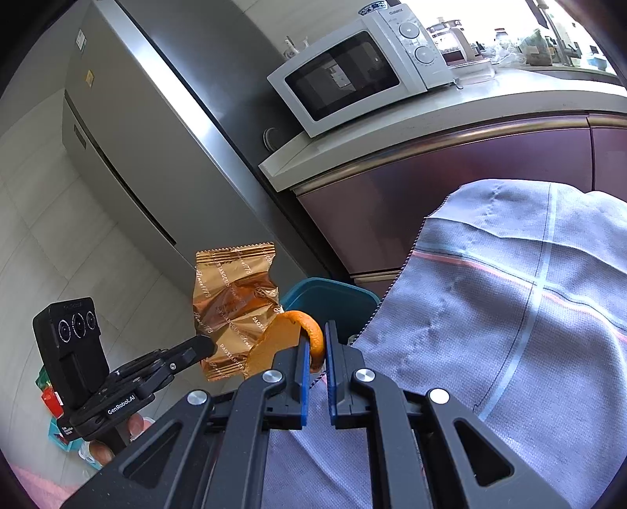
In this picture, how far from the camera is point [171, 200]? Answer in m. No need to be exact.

0.62 m

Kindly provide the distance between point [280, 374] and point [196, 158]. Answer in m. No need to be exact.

0.56 m

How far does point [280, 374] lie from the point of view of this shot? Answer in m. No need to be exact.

0.08 m

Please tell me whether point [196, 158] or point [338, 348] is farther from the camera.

Point [196, 158]

